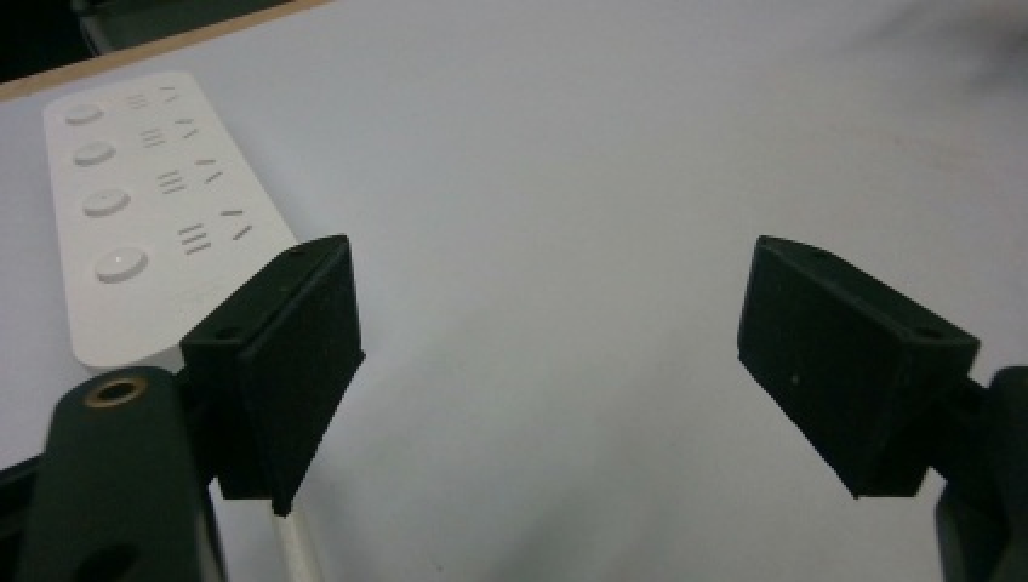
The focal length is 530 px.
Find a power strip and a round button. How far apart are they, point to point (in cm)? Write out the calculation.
Power strip: at (173, 229), depth ≈ 18.3 cm
Round button: at (122, 263), depth ≈ 16.7 cm
Offset across the image ≈ 1.4 cm
Depth offset = 18.3 − 16.7 = 1.6 cm
Straight-line distance = √(offset across the image² + depth offset²) = √(1.4² + 1.6²) = 2.1 cm
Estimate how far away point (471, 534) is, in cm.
13.7
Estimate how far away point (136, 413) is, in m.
0.064
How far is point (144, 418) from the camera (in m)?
0.064
